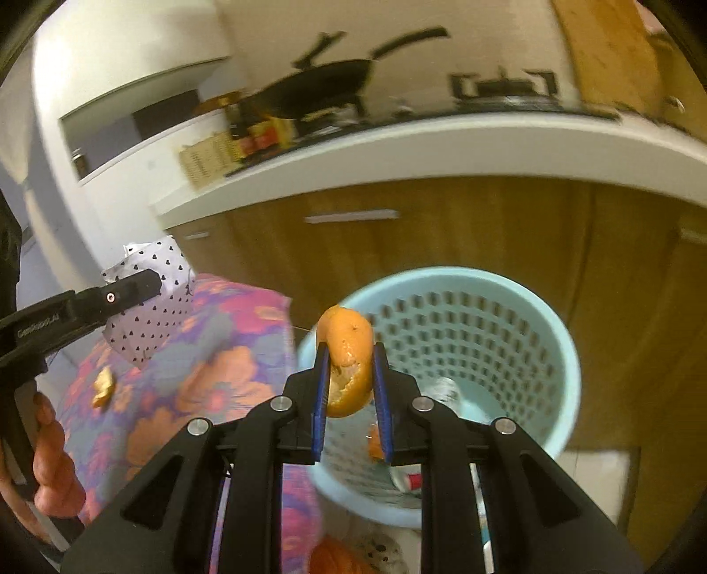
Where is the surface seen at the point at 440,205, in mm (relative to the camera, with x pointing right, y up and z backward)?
(98, 92, -284)

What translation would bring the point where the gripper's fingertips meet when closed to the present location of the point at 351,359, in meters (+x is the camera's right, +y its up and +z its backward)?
(-0.001, 0.008, 0.025)

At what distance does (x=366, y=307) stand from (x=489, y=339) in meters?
0.162

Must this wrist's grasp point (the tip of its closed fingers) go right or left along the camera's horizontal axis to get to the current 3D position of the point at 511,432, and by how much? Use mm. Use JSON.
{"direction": "right", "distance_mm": 45}

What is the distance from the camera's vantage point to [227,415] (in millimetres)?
170

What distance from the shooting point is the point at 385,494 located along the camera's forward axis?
0.208 meters

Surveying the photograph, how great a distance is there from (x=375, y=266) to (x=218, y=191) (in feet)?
1.048

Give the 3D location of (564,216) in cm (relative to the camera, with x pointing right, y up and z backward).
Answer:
(21.9, 7.3, -21.1)

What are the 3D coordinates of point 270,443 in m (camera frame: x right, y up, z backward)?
(-0.021, -0.041, -0.061)

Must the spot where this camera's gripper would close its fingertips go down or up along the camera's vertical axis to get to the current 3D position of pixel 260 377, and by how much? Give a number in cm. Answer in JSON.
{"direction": "down", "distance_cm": 3.7}

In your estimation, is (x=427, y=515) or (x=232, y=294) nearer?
(x=427, y=515)

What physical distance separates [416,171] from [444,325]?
0.198 meters

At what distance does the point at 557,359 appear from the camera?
0.593 feet

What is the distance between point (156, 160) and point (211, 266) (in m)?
0.417

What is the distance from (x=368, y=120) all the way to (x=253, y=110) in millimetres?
689

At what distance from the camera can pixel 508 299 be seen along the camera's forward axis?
25.7 centimetres

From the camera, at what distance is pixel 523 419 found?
0.786 ft

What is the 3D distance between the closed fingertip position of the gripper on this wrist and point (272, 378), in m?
0.110

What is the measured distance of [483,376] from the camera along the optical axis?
0.351 metres

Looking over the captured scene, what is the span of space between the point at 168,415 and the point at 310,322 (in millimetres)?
440

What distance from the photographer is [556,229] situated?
22.6 centimetres

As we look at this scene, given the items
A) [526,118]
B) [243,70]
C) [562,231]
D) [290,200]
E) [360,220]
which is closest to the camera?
[526,118]

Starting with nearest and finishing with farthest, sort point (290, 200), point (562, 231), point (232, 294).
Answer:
point (562, 231), point (232, 294), point (290, 200)

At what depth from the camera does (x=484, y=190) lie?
0.244m

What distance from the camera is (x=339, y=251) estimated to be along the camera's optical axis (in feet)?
1.368

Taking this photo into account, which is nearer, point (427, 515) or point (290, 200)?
point (427, 515)

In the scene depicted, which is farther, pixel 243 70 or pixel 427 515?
pixel 243 70
